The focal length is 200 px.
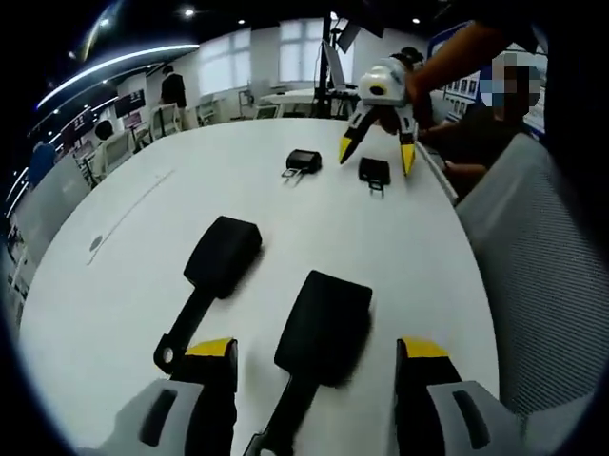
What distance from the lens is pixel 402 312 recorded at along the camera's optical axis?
150mm

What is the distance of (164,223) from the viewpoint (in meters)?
0.227

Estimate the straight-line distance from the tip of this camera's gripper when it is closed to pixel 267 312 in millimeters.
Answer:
53

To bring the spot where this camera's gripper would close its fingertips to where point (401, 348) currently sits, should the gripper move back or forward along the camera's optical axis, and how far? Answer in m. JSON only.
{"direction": "back", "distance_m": 0.023}

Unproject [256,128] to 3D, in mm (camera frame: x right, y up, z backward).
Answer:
(-172, 349, -530)

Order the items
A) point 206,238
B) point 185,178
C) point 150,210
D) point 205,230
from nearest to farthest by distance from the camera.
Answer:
point 206,238 → point 205,230 → point 150,210 → point 185,178

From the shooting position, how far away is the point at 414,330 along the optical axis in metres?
0.138

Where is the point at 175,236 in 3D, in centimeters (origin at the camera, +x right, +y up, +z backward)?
(-17.2, 0.8, -21.0)

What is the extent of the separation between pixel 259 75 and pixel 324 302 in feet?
15.771

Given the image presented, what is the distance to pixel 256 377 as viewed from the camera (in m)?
0.115

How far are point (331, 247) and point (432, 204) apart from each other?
182mm

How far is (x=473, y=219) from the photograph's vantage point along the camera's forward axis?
0.747 ft

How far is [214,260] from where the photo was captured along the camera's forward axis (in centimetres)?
15.4

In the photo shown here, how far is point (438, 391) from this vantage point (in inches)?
2.00

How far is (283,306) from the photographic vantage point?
0.511 feet

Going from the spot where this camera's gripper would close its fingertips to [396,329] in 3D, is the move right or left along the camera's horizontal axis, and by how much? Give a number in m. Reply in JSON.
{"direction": "right", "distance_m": 0.063}

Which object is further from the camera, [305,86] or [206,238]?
[305,86]

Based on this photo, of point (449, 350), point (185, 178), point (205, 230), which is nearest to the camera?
point (449, 350)

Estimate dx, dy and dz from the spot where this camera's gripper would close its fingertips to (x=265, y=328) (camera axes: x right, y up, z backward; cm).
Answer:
(-3.9, -0.8, -2.7)

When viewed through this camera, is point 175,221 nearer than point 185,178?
Yes

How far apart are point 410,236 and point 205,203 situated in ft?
0.897

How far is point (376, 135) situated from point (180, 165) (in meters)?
0.514

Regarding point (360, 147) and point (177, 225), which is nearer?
point (177, 225)

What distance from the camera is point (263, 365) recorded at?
12.2 centimetres

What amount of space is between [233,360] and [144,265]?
0.185 m

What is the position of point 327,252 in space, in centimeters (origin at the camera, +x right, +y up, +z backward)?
(1.5, -1.0, -19.6)

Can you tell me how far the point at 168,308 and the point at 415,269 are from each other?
0.241m
